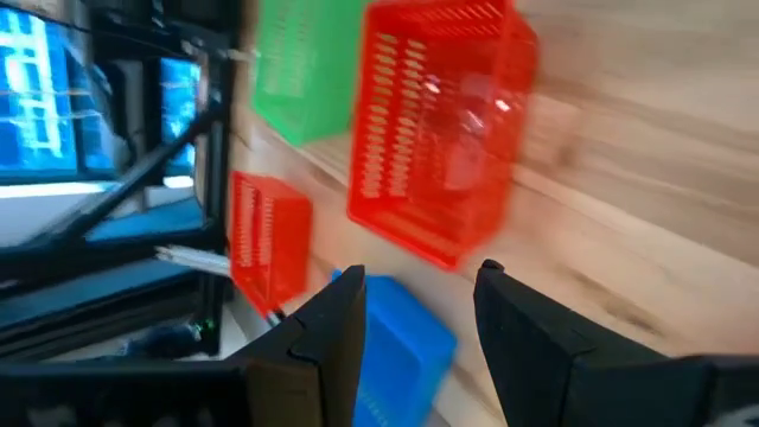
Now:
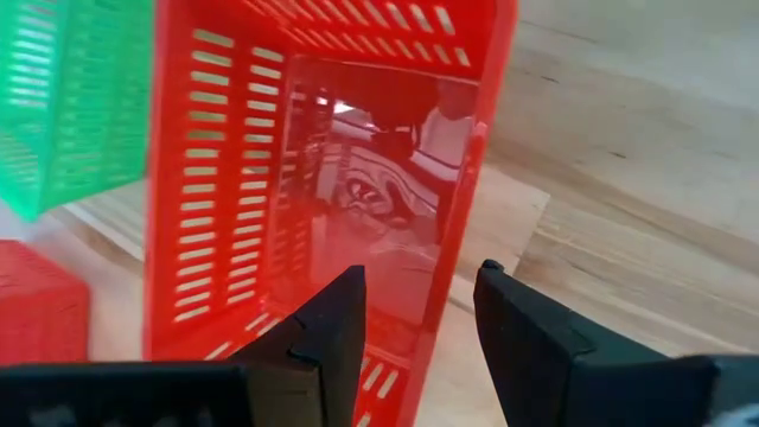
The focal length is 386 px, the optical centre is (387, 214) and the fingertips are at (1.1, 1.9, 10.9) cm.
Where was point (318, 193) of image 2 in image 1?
[443, 124]
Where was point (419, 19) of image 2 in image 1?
[483, 12]
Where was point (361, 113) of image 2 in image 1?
[468, 73]
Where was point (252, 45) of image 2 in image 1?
[406, 39]
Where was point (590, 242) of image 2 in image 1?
[607, 136]
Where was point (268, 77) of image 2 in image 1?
[416, 57]
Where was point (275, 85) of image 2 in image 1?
[420, 62]
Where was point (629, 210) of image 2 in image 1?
[638, 113]
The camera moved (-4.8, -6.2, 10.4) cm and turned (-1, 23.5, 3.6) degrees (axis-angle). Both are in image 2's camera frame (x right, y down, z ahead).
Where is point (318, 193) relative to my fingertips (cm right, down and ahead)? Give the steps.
Same point in image 1: (443, 124)
Lens distortion: small
Corrected for the turn = (443, 124) rotated by (1, -23.5, -3.6) degrees = (275, 116)
Shift in y = 116 - 193 = -77 px
Pixels from centre = 116 - 214 = -98 px
Depth = (focal length * move down - pixels from centre * move ahead) / shift = (386 * (-6.2) - (-98) * 10.4) / (-77) = (-2393.2 - (-1019.2)) / (-77) = -1374 / (-77) = 17.8 cm
Right of the camera = (x - centre x) * depth / focal length = (318 - 387) * 17.8 / 386 = -3.2 cm
Down from the camera = (y - centre y) * depth / focal length = (193 - 214) * 17.8 / 386 = -1.0 cm
Offset = (right, down, depth) - fingertips = (-3.2, -1.0, 17.8) - (1.1, 1.9, 10.9) = (-4.3, -2.9, 6.9) cm
Is that point where the fingertips would close? no
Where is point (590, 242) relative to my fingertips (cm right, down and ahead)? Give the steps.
Same point in image 1: (607, 136)
Lens distortion: small
Corrected for the turn = (607, 136) rotated by (1, -23.5, -3.6) degrees = (425, 132)
Shift in x = 425 - 590 = -165 px
Pixels from centre = 425 - 387 = 38 px
Depth = (focal length * move right - pixels from centre * move ahead) / shift = (386 * (-4.8) - 38 * 10.4) / (-165) = (-1852.8 - 395.2) / (-165) = -2248 / (-165) = 13.6 cm
Right of the camera = (x - centre x) * depth / focal length = (590 - 387) * 13.6 / 386 = 7.2 cm
Down from the camera = (y - centre y) * depth / focal length = (242 - 214) * 13.6 / 386 = 1.0 cm
Offset = (right, down, depth) - fingertips = (7.2, 1.0, 13.6) - (1.1, 1.9, 10.9) = (6.1, -0.9, 2.7) cm
Is that point where the fingertips would close? no
